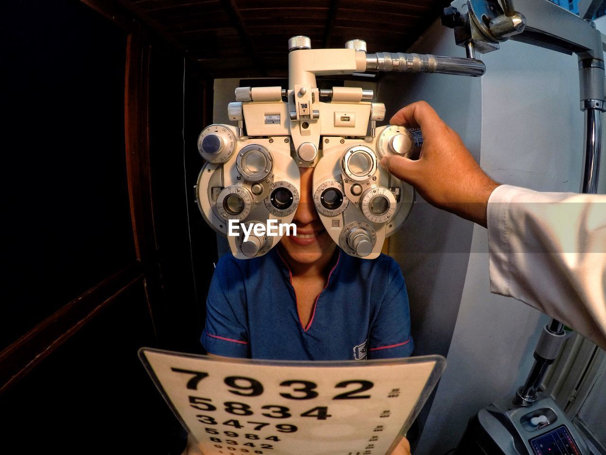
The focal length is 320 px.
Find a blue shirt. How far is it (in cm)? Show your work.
Position in the image: (331, 324)
Endpoints: (208, 310), (409, 313)
Size in pixels = √((409 - 208)² + (313 - 310)²) = 201 px
Real size ≈ 40.2 cm
Distance from the camera = focal length × real size / size in pixels = 320 × 40.2 / 201 = 64.0 cm
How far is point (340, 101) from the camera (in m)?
0.501
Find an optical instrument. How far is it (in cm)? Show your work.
Position in the image: (319, 145)
Endpoints: (205, 216), (479, 60)
Size in pixels = √((479 - 205)² + (216 - 60)²) = 315 px
Real size ≈ 49.2 cm
Distance from the camera = focal length × real size / size in pixels = 320 × 49.2 / 315 = 50.0 cm
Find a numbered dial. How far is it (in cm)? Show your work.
Position in the image: (216, 143)
Endpoints: (207, 160), (225, 126)
Size in pixels = √((225 - 207)² + (160 - 126)²) = 38 px
Real size ≈ 5.9 cm
Distance from the camera = focal length × real size / size in pixels = 320 × 5.9 / 38 = 49.7 cm
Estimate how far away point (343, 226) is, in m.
0.517
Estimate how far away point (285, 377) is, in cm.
35.9
